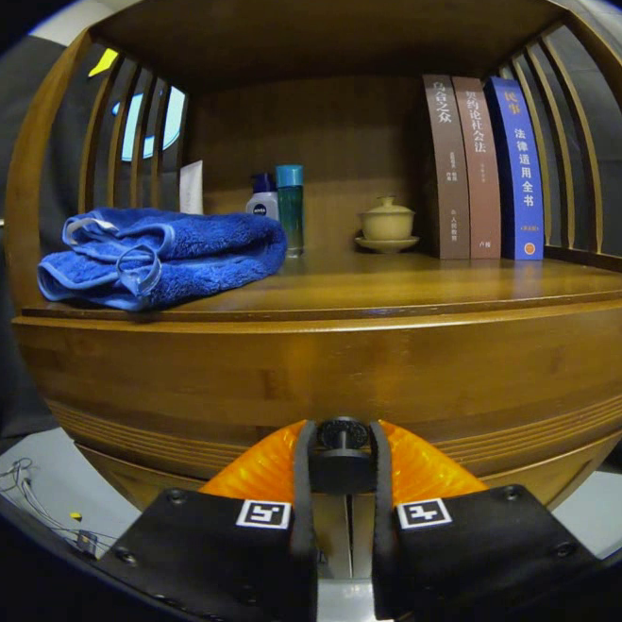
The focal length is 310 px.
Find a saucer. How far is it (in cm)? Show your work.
Position in the image: (387, 245)
Edge pixels: (360, 245), (414, 244)
Size in the image = sqrt((414 - 360)^2 + (245 - 244)^2) = 54 px
Actual size: about 7.4 cm
Distance = focal length * actual size / size in the image = 310 * 7.4 / 54 = 42.5 cm
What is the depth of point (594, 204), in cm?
22.9
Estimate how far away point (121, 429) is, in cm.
14.9
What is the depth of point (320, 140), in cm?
44.6
